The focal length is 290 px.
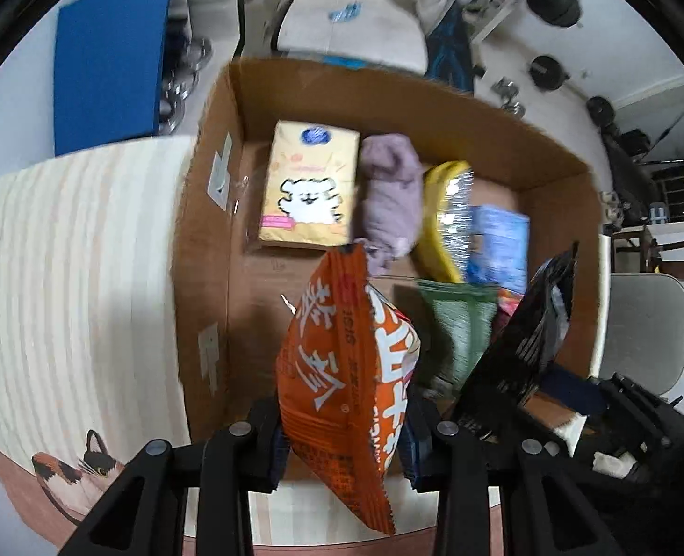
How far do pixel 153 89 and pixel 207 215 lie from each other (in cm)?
53.5

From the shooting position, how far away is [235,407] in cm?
22.3

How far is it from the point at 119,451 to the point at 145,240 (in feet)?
0.765

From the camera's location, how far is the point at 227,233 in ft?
0.695

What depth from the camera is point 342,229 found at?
0.200 meters

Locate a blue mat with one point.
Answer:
(111, 61)

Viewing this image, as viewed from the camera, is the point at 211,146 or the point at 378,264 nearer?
the point at 211,146

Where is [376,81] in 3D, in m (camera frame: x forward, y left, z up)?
(0.153, -0.022, 0.128)

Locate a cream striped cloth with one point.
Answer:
[59,285]

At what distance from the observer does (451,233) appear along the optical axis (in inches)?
9.18

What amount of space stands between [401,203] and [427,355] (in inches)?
5.34

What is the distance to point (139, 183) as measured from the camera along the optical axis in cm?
21.7

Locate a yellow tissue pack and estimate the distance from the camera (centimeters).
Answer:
[307,187], 19.1 centimeters

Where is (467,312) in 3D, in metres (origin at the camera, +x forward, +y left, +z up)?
(0.219, -0.103, -0.027)

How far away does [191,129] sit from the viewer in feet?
1.632

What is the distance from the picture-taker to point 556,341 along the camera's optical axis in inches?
4.00

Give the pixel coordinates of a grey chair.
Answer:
(644,332)

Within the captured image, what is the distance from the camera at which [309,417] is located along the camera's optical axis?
7.1 cm

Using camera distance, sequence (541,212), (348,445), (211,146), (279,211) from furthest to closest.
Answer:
(541,212), (279,211), (211,146), (348,445)

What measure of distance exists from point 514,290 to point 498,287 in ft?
0.085

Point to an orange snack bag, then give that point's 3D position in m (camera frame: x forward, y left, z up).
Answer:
[340,384], at (0.066, 0.000, -0.026)

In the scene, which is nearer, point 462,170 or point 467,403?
point 467,403

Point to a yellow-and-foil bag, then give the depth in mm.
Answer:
(447,215), 231 mm
